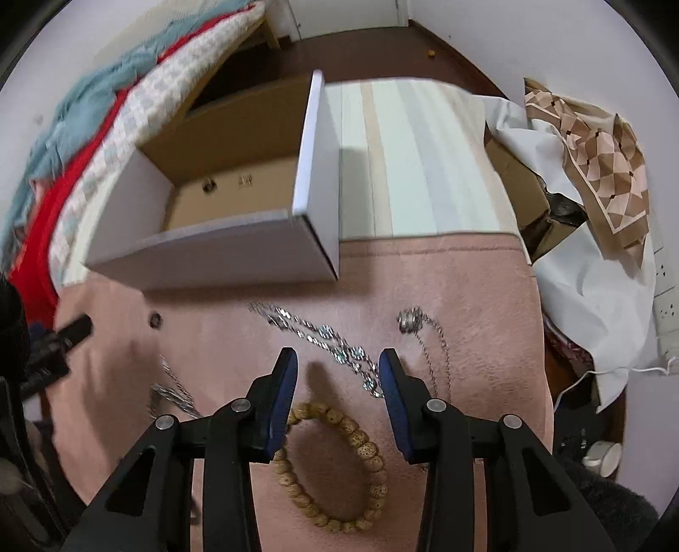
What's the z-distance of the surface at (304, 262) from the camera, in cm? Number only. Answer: 13.1
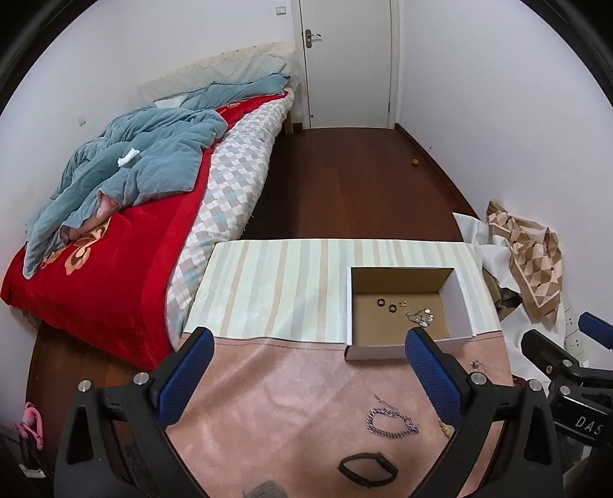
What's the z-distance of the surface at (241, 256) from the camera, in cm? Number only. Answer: 46.4
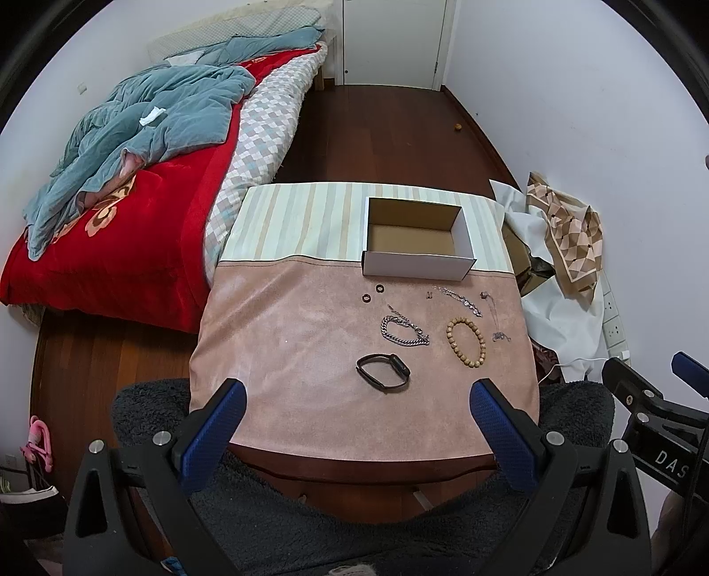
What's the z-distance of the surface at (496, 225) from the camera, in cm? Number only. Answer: 53.2
